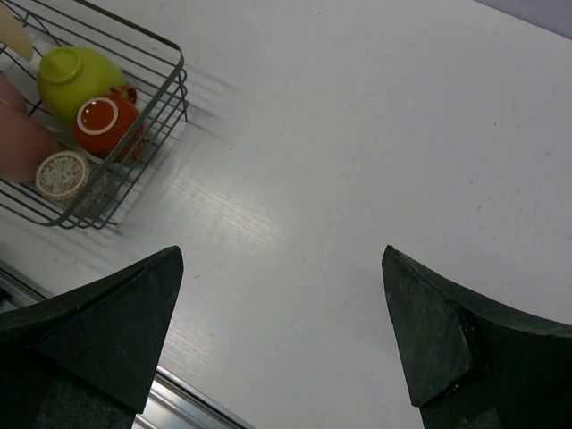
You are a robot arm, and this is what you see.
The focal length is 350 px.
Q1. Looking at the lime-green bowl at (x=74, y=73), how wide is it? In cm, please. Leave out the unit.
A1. 9.8

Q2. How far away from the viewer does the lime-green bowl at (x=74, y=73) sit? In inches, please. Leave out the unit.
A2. 16.9

